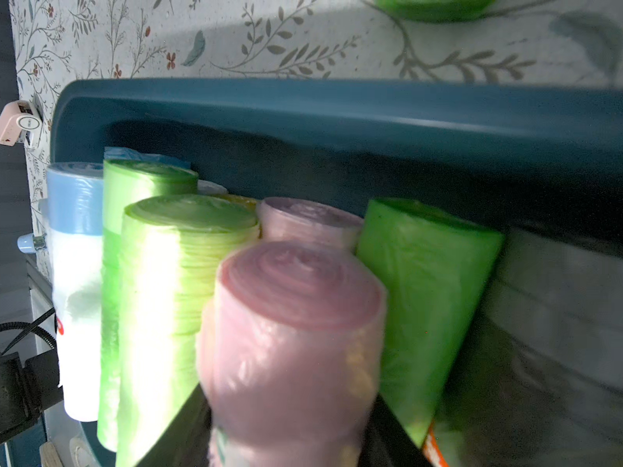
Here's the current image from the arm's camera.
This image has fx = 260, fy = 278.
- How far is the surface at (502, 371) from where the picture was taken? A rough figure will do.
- About 8 cm
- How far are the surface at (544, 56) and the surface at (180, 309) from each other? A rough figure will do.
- About 15 cm
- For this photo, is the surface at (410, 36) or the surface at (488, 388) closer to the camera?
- The surface at (488, 388)
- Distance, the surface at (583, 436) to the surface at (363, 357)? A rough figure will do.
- About 6 cm
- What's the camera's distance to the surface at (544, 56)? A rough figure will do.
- About 10 cm
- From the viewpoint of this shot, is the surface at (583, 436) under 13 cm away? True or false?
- True
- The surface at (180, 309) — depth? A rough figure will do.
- About 8 cm
